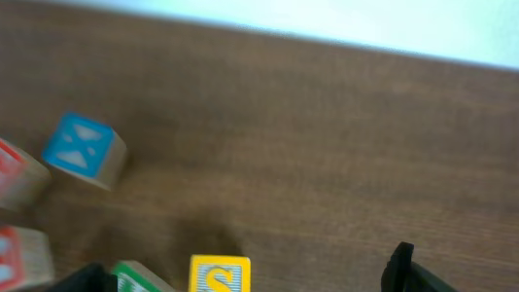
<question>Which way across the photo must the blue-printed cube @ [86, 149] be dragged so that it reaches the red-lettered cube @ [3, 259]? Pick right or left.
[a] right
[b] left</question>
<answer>[b]</answer>
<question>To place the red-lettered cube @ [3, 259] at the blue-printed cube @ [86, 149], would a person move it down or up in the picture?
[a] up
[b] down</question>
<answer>[a]</answer>
